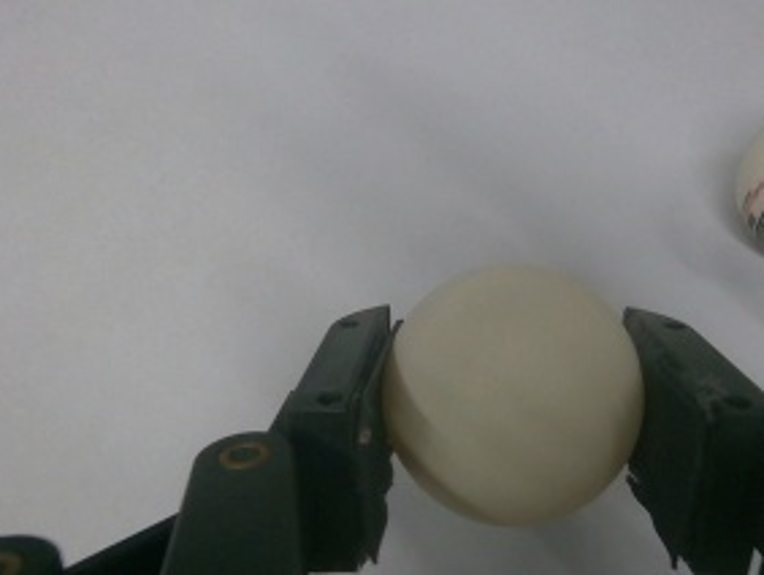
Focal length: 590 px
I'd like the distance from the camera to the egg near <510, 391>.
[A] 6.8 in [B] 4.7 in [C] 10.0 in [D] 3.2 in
D

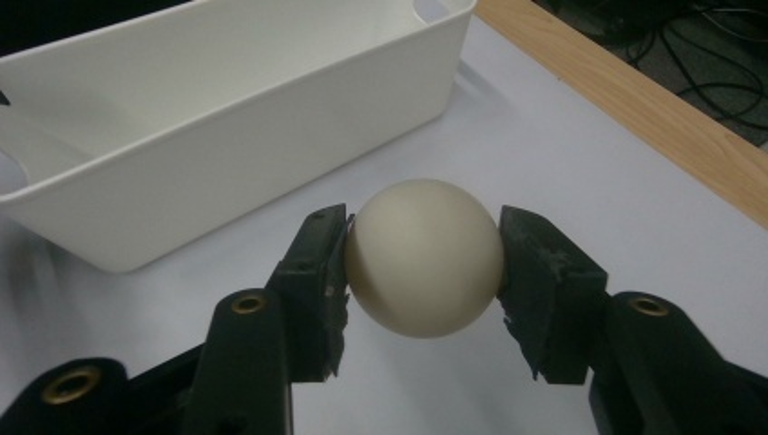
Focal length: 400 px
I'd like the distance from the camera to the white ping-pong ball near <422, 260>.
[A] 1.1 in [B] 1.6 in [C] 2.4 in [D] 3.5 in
D

